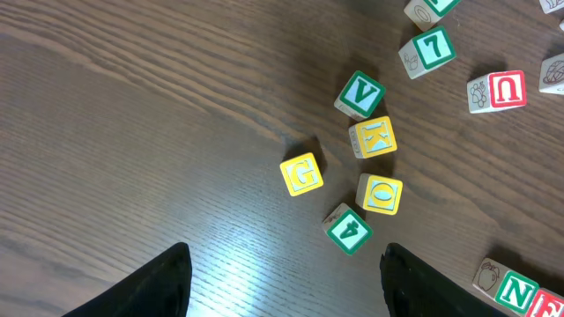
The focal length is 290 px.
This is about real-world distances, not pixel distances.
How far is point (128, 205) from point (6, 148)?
0.434ft

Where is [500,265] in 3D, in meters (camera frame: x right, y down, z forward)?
(0.192, 0.095, 0.251)

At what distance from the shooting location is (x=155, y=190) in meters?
0.28

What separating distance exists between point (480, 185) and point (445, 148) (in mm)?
49

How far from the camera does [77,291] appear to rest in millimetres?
278

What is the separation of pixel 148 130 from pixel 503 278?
34.4cm

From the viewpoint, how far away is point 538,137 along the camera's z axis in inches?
10.54

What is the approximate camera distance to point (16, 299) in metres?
0.28

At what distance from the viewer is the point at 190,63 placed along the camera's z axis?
272 mm

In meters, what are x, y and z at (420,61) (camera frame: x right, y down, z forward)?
(0.116, -0.083, 0.241)

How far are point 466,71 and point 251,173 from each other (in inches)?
8.86

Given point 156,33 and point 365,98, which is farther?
point 156,33

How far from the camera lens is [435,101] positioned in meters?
0.27

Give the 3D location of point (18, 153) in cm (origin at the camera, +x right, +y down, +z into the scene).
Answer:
(-26.0, -0.5, 27.7)

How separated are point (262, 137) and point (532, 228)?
271mm

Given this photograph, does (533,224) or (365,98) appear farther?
(533,224)

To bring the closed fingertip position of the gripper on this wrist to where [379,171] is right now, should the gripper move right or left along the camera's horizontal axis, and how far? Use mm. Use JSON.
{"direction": "right", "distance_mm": 91}

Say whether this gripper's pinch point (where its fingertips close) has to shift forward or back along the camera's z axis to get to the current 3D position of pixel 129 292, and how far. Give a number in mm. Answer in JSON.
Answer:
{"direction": "back", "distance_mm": 33}

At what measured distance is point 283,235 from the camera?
0.27 meters

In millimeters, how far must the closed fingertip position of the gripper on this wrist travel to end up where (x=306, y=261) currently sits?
191

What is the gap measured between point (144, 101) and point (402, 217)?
0.887 feet

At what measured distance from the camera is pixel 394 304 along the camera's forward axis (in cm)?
8.6

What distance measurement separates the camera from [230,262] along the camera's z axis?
0.901 feet

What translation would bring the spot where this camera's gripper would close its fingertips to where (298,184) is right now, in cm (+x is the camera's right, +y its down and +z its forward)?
(1.3, -1.2, 14.7)
